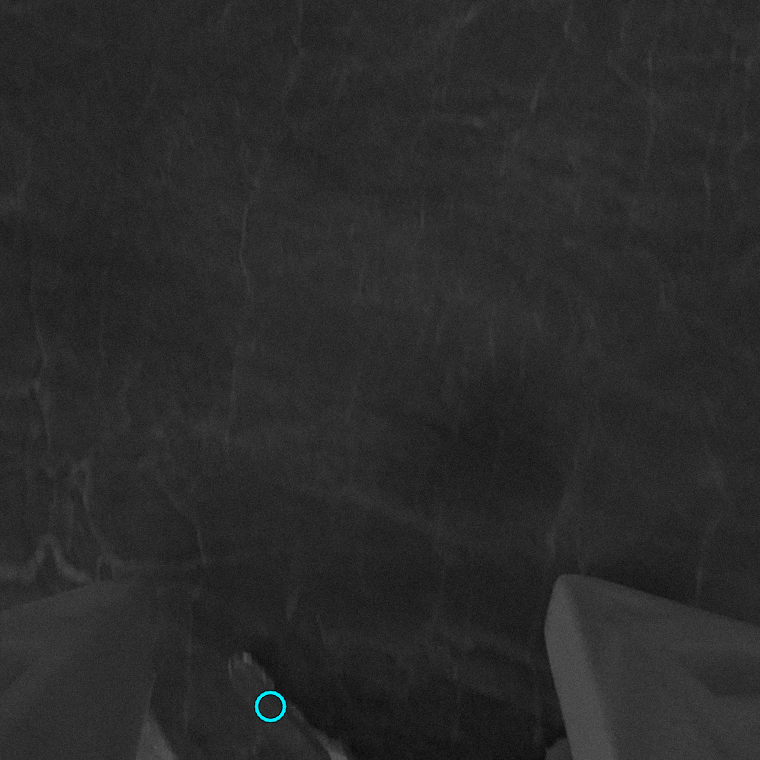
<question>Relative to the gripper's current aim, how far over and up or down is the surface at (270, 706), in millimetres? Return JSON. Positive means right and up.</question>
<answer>{"right_mm": -14, "up_mm": -20}</answer>
